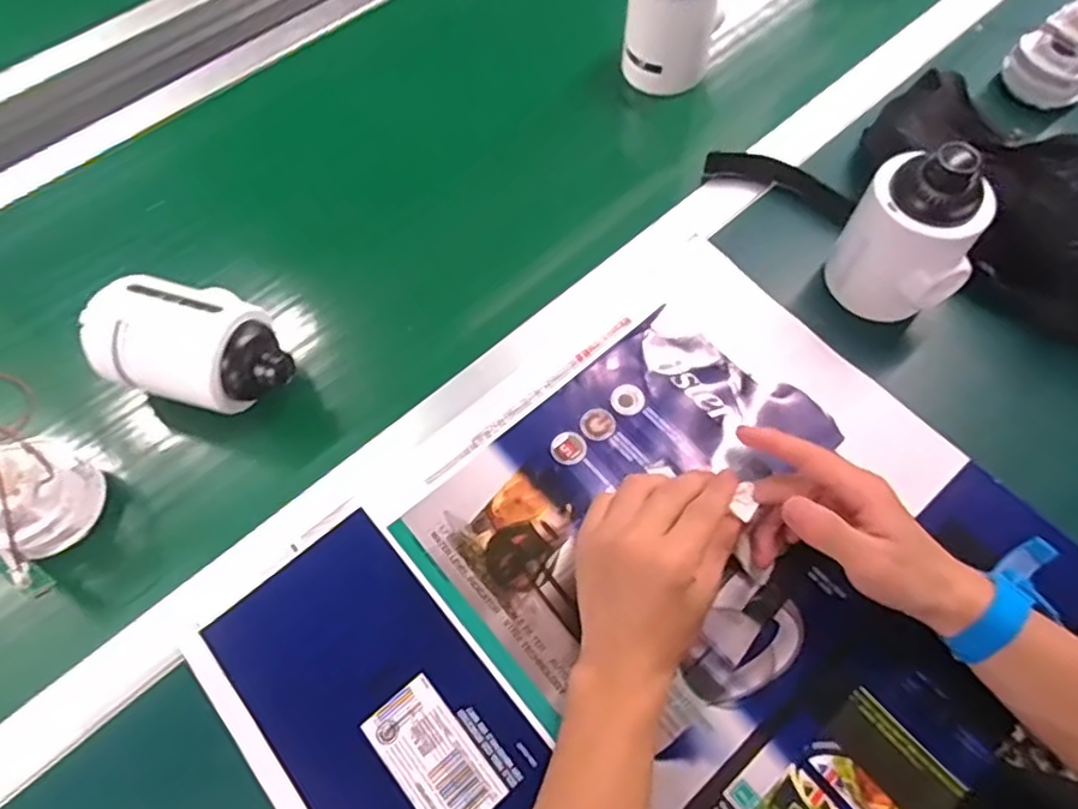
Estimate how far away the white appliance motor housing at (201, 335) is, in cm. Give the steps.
Endpoints: (80, 311), (295, 369)
Actual size ≈ 15.3 cm
Size in the image = √((295 - 80)² + (369 - 311)²) = 223 px
Focal length ≈ 680 px
Distance from the camera = focal length × actual size / size in the image = 680 × 15.3 / 223 = 46.7 cm
